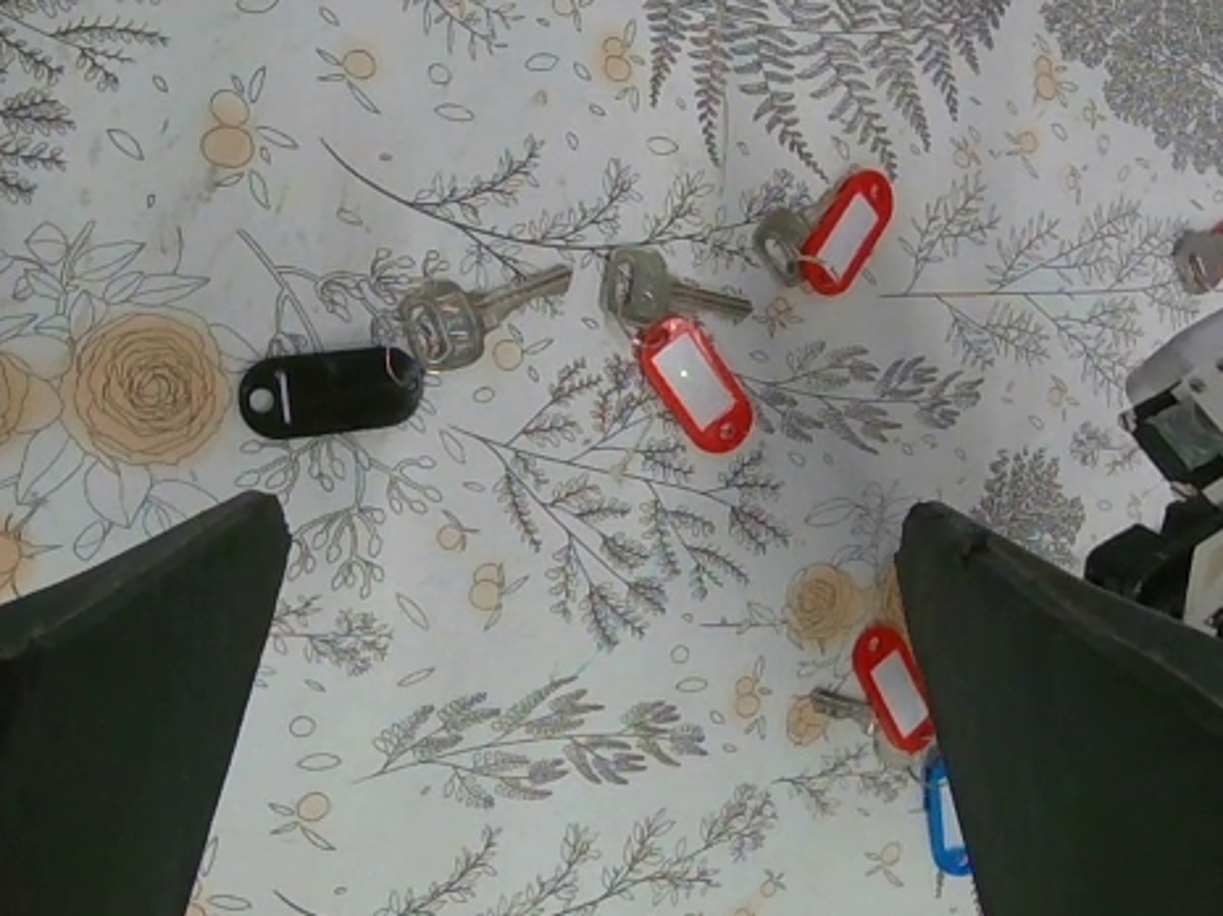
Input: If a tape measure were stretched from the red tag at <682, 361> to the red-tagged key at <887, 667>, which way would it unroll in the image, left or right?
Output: Right.
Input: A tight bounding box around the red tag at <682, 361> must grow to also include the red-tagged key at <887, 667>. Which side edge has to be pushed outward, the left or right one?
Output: Right.
